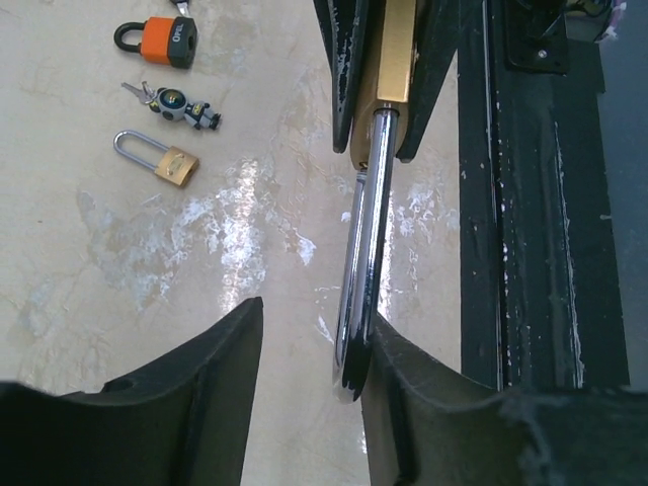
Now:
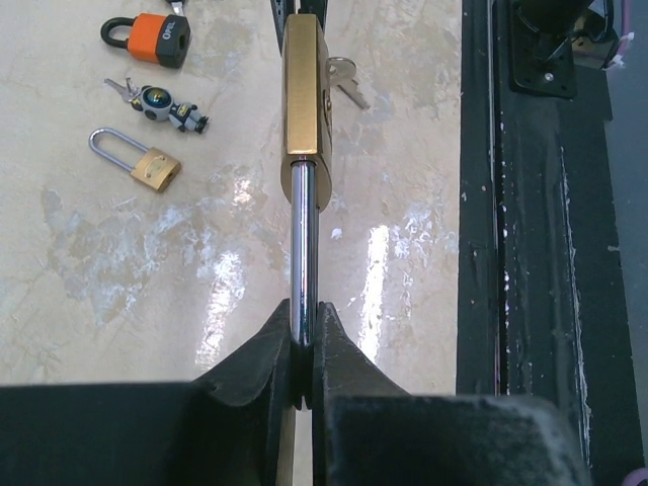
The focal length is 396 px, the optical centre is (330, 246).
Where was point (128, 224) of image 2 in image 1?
[155, 218]
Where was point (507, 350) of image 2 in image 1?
[507, 316]
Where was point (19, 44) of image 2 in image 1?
[41, 55]
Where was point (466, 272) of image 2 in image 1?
[467, 246]
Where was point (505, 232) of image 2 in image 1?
[503, 207]
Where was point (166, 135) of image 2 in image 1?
[183, 133]
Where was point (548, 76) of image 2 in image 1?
[541, 53]
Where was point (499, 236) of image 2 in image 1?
[497, 211]
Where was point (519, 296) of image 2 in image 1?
[517, 265]
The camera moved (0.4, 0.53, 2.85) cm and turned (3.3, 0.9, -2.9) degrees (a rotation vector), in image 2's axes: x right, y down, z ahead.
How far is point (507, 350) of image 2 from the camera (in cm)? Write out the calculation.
Match in image 1: (507, 316)
Lens distortion: small
Corrected for the turn = (507, 316) rotated by (-3.3, -0.9, 2.9) degrees = (497, 348)
Parallax in x = 497 - 507 = -10 px
Pixels from centre = 497 - 330 = 167 px
Depth = (focal length × move right - pixels from centre × move ahead) / parallax = (396 × 0.4 - 167 × 2.85) / (-10) = (158.4 - 475.95) / (-10) = -317.55 / (-10) = 31.8 cm
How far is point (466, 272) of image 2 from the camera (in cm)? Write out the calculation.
Match in image 1: (467, 246)
Lens distortion: small
Corrected for the turn = (467, 246) rotated by (-3.3, -0.9, 2.9) degrees = (460, 276)
Parallax in x = 460 - 466 = -6 px, too small to triangulate
Depth ≈ 33.7 cm
